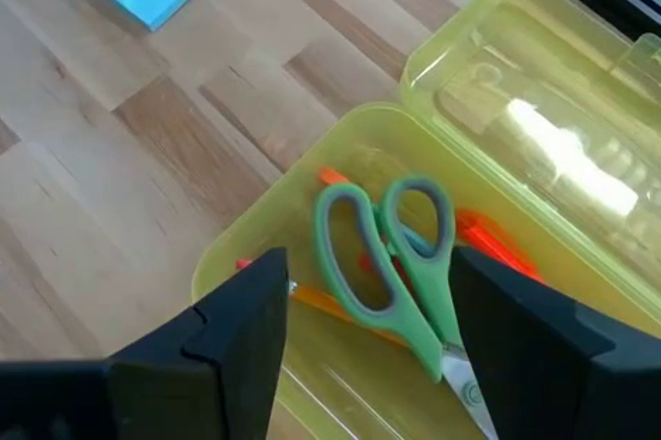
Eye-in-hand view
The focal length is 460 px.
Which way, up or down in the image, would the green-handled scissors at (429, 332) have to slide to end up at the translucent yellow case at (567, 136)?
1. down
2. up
2
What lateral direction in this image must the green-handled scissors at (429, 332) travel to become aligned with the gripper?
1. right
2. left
2
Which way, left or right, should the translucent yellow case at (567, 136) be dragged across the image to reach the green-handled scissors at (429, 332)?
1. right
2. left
2
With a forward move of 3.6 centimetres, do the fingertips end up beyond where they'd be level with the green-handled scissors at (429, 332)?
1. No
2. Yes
1
